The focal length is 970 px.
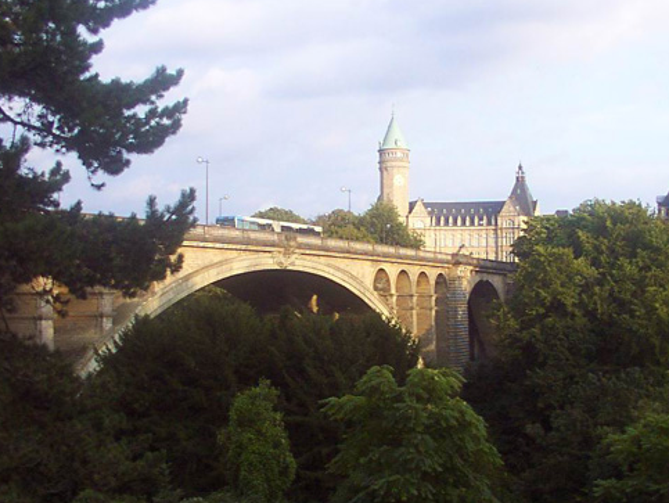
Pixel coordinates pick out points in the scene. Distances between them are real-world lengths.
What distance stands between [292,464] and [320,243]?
635 inches

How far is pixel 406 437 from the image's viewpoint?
17912 millimetres

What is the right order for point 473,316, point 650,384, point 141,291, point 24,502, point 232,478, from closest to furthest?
point 24,502, point 141,291, point 232,478, point 650,384, point 473,316

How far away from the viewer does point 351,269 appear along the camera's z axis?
133 feet

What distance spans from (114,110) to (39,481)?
12.8 ft

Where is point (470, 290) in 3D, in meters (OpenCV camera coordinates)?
(7.83, 2.24, 56.02)

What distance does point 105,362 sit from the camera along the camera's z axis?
2405cm

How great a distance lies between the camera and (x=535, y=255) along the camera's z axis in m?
41.6

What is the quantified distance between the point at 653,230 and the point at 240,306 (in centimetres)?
2022

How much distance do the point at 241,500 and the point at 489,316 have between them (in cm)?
2590

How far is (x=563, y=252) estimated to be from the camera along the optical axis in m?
40.3

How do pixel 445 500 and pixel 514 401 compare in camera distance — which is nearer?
pixel 445 500

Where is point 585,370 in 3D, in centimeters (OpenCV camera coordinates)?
(933, 443, 3620)

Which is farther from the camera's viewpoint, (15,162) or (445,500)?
(445,500)

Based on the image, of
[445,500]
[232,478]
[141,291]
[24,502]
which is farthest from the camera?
[232,478]

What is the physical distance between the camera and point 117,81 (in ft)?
34.6

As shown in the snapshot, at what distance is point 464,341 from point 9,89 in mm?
45164

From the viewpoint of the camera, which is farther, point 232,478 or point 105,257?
point 232,478

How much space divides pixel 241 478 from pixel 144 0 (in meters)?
13.3

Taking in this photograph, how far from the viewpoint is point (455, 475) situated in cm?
1806

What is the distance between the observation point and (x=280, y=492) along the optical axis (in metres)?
21.6

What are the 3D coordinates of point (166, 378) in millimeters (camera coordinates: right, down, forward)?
(-4565, 3471, 26495)

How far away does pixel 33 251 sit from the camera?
30.0ft
